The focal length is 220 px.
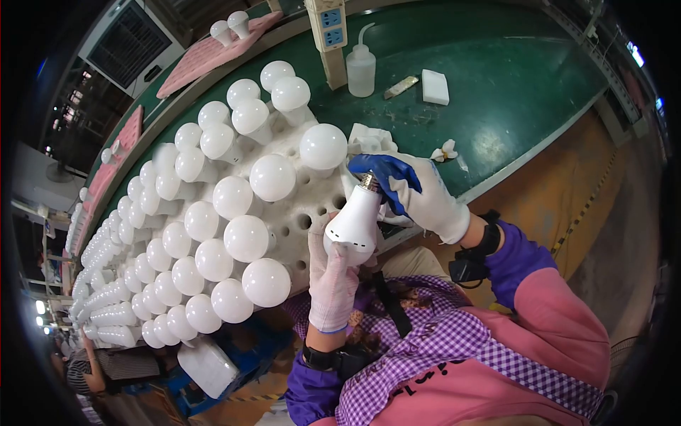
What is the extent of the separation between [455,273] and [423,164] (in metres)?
0.152

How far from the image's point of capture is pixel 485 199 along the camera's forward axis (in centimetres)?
120.2

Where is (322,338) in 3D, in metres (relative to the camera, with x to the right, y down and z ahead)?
(-0.032, 0.178, 0.262)

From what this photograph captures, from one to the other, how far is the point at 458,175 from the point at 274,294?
401 millimetres

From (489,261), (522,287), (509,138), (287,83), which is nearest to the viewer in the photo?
(522,287)

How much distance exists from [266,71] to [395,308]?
18.93 inches

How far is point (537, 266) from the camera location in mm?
218

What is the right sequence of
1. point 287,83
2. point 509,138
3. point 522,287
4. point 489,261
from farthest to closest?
point 509,138, point 287,83, point 489,261, point 522,287

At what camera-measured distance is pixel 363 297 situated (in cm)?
41.0

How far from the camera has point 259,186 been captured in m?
0.274

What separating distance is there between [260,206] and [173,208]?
9.54 inches

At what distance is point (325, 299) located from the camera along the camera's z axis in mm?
240

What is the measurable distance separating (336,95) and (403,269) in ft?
1.426

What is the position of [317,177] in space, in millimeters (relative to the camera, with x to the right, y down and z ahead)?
(-47, -54, 358)

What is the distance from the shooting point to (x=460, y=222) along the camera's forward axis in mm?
232

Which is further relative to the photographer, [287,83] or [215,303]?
[287,83]

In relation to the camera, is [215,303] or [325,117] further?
[325,117]

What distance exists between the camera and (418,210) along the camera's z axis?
225 millimetres

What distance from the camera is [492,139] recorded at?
0.411m

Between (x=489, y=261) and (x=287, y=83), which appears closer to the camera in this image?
(x=489, y=261)

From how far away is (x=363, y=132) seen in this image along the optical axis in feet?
1.423

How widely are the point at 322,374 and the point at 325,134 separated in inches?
13.53

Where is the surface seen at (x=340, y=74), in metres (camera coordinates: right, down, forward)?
(-0.010, -0.302, 0.419)
